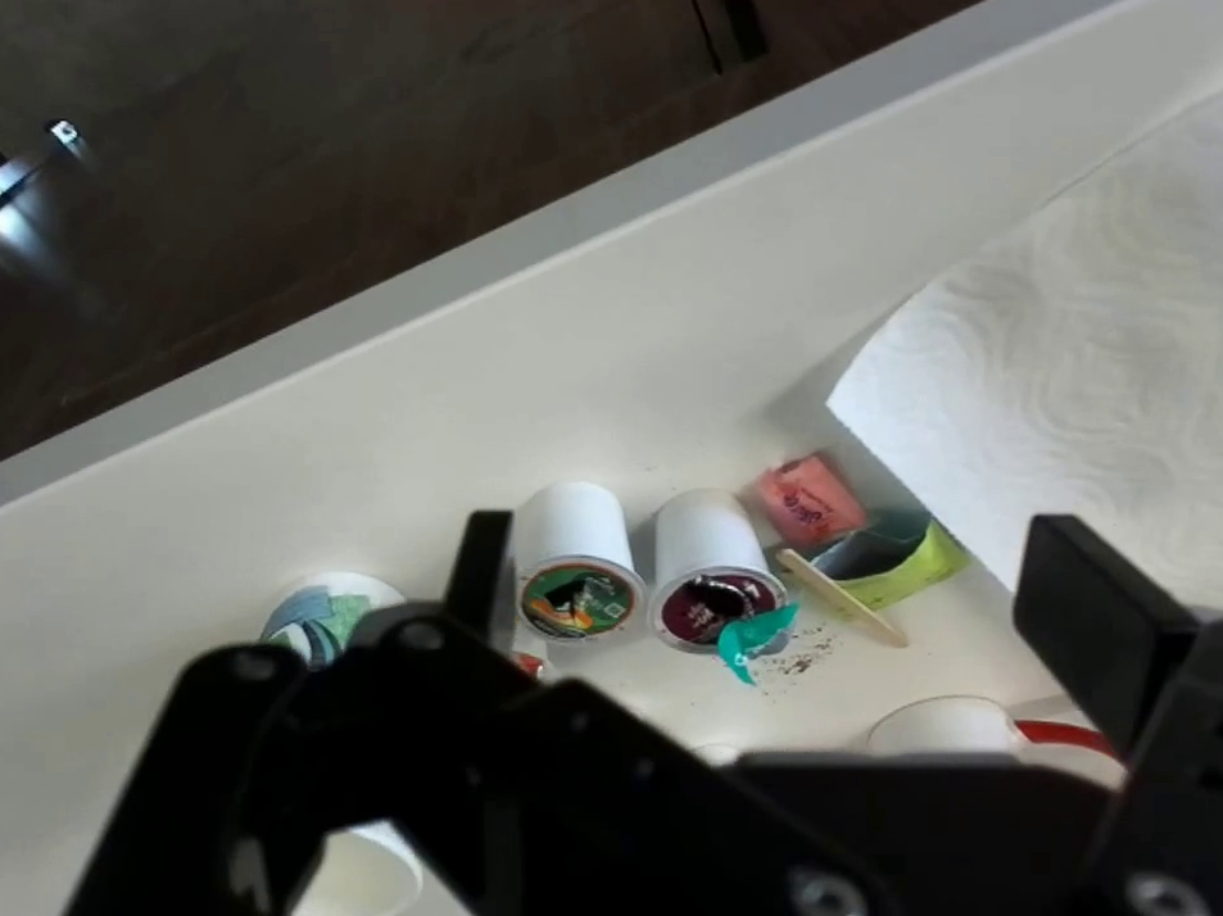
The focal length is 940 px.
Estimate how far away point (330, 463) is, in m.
0.344
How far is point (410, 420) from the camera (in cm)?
33.2
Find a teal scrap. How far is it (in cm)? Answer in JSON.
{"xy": [757, 640], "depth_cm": 34.1}
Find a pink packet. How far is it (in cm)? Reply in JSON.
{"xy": [810, 498], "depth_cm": 35.2}
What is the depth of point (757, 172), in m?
0.275
